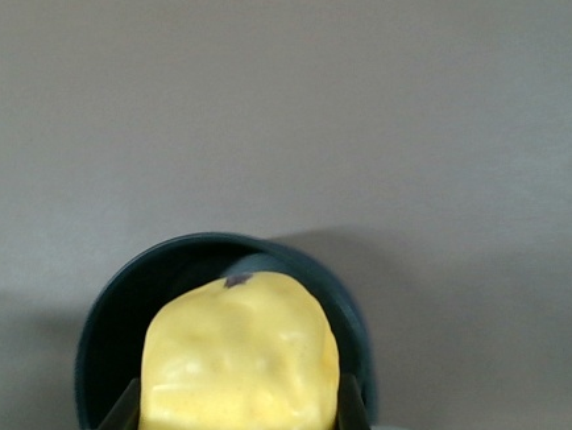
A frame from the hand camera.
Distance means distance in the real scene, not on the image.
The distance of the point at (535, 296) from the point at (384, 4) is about 21.3 cm.
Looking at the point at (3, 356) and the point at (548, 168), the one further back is the point at (3, 356).
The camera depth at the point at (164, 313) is 14.0 cm.
